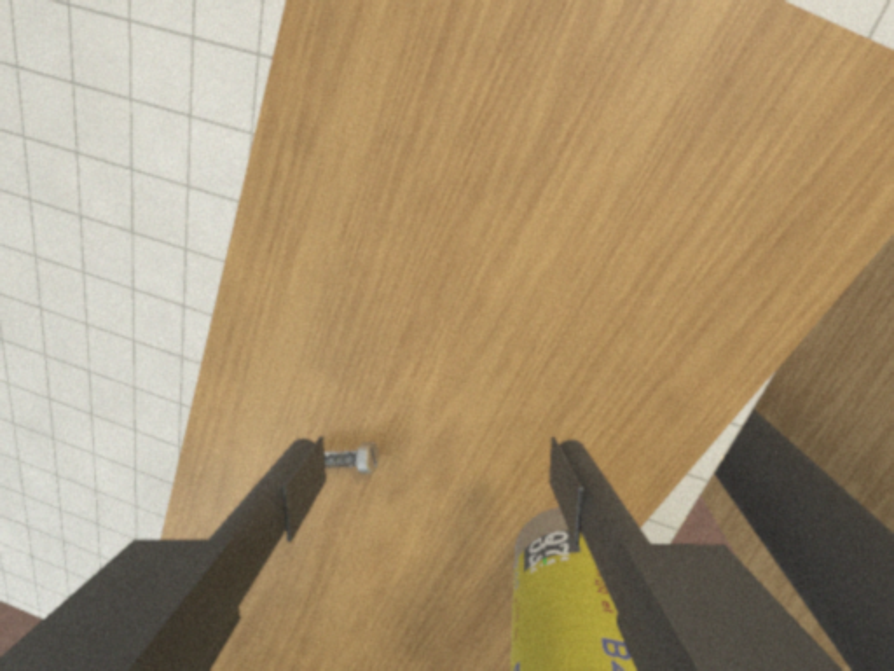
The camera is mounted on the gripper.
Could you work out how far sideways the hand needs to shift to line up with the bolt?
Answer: Maybe 0.038 m left.
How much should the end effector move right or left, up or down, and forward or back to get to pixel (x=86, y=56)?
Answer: 0.151 m left, 0.148 m up and 0.067 m forward.
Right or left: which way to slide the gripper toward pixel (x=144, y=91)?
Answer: That's left.
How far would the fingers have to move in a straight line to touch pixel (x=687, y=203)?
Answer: roughly 0.126 m
